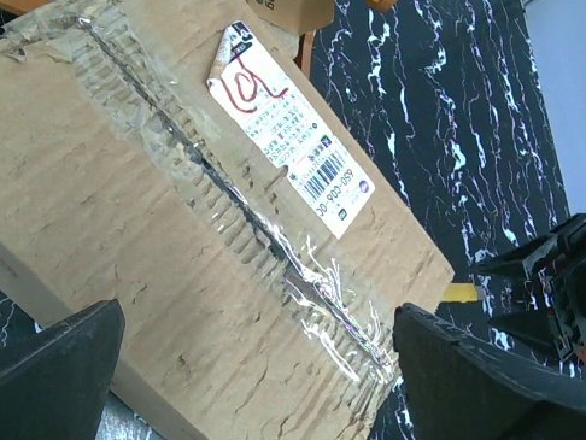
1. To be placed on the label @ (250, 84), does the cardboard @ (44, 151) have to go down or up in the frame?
up
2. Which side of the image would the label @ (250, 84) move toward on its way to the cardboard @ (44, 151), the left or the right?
left
